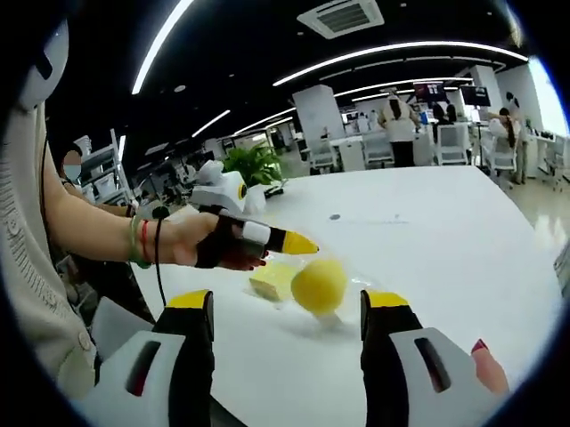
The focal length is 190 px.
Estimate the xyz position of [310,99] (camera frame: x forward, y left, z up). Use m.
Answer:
(4.886, -0.722, 3.319)

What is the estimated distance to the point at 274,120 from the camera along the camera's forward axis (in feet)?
17.211

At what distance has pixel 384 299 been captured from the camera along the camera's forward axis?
82 mm

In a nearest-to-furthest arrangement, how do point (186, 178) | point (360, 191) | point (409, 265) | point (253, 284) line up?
point (409, 265)
point (253, 284)
point (360, 191)
point (186, 178)

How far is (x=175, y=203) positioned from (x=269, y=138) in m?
3.512

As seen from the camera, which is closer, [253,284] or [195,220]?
[195,220]

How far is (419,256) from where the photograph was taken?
0.326m

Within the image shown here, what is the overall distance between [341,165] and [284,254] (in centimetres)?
301.6

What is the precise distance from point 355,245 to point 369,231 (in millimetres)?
70

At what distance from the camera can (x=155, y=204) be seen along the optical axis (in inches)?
93.90

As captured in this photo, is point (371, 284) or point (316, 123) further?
point (316, 123)

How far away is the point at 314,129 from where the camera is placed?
5.134m

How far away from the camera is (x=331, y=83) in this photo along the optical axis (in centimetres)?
480.1

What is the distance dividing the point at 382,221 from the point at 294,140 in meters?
5.363

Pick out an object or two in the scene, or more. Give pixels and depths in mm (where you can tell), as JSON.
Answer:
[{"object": "air vent", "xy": [340, 16]}, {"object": "potted plant", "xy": [254, 165], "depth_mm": 830}]

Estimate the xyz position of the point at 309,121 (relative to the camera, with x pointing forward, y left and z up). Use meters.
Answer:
(5.097, -0.688, 2.629)

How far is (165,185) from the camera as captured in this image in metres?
4.944

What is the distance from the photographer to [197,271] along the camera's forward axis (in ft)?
1.786
